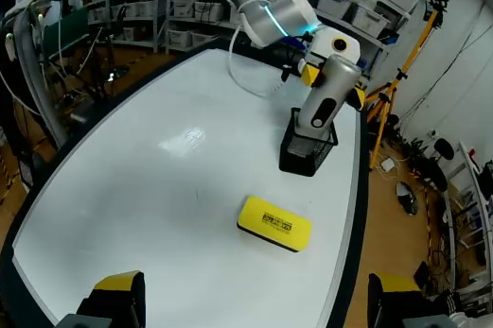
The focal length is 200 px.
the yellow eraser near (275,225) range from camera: 29.0 cm
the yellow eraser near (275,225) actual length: 10.9 cm
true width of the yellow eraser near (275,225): 5.2 cm
